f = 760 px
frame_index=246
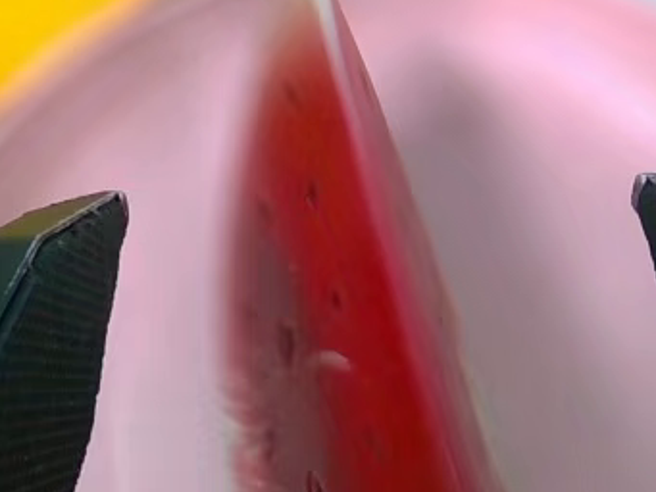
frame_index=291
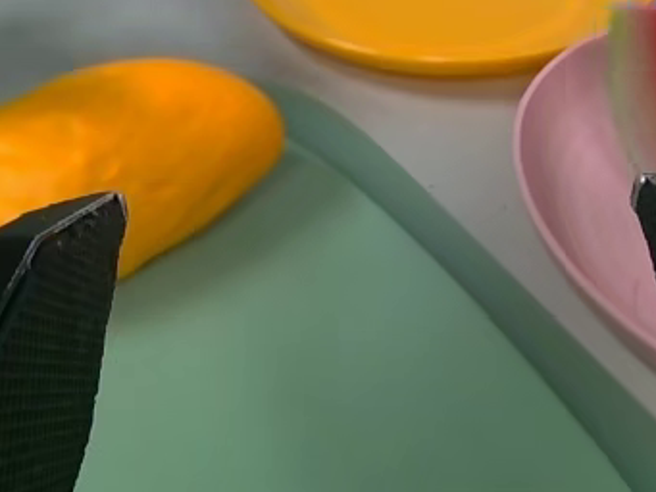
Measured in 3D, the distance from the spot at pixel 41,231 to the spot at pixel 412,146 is 202 mm.
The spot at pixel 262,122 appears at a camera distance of 230 mm.
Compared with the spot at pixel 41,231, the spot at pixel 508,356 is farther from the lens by 128 mm.
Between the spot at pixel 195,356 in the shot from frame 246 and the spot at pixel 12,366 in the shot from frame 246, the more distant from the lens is the spot at pixel 195,356 in the shot from frame 246.
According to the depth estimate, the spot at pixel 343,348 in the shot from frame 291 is 210 mm from the camera.
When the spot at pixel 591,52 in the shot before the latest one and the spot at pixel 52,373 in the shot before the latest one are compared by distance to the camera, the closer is the spot at pixel 52,373 in the shot before the latest one.
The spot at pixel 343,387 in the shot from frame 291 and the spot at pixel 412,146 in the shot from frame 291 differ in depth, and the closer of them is the spot at pixel 343,387 in the shot from frame 291.
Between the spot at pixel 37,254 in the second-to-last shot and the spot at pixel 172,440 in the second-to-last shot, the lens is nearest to the spot at pixel 37,254 in the second-to-last shot.
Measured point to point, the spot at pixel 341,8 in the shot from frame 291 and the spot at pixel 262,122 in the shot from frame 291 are 134 mm apart.
